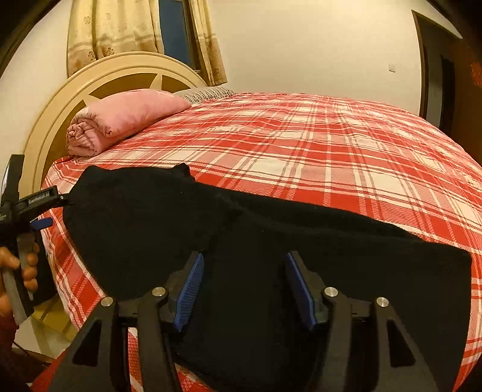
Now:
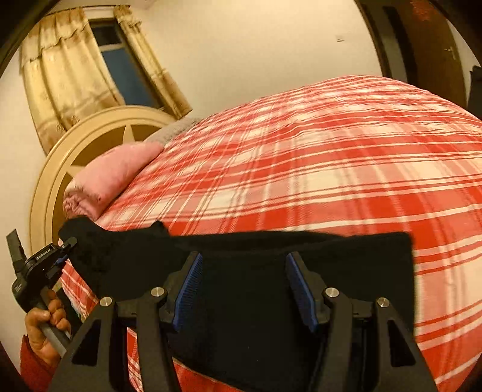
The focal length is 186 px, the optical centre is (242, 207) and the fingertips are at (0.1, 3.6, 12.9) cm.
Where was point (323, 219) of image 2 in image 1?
[397, 220]
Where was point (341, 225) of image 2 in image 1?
[415, 231]
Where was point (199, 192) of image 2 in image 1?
[238, 151]
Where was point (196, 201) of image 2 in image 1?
[234, 159]
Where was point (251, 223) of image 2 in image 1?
[315, 199]
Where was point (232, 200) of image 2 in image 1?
[283, 170]
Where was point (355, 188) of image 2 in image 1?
[419, 202]
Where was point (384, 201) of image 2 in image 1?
[442, 223]
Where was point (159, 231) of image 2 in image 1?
[182, 176]
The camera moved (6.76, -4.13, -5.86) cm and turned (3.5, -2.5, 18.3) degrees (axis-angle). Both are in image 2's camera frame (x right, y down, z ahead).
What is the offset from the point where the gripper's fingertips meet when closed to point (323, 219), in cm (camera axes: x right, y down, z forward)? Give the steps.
Match in image 1: (397, 220)
Lens distortion: too large to triangulate
Depth ≈ 18.8 cm
Right of the camera ≈ 8.8 cm
Down from the camera ≈ 1.3 cm
From the fingertips = (right, down, depth) − fingertips = (8.8, 1.3, 18.8) − (0.1, 3.6, 12.9) = (8.7, -2.3, 5.9) cm
Between the fingers? no
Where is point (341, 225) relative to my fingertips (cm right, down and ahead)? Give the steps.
Match in image 1: (415, 231)
Lens distortion: too large to triangulate
Depth ≈ 17.0 cm
Right of the camera ≈ 10.1 cm
Down from the camera ≈ 1.8 cm
From the fingertips = (right, down, depth) − fingertips = (10.1, 1.8, 17.0) − (0.1, 3.6, 12.9) = (10.0, -1.8, 4.1) cm
Between the fingers? no
